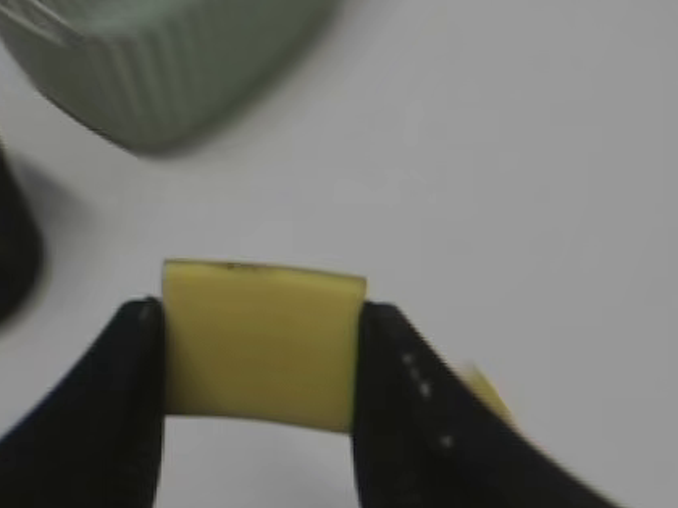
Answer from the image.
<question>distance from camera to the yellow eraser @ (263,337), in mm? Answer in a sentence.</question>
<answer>The yellow eraser @ (263,337) has a depth from the camera of 109 mm.</answer>
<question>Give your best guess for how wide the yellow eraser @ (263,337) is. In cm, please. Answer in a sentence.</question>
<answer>The true width of the yellow eraser @ (263,337) is 2.6 cm.</answer>
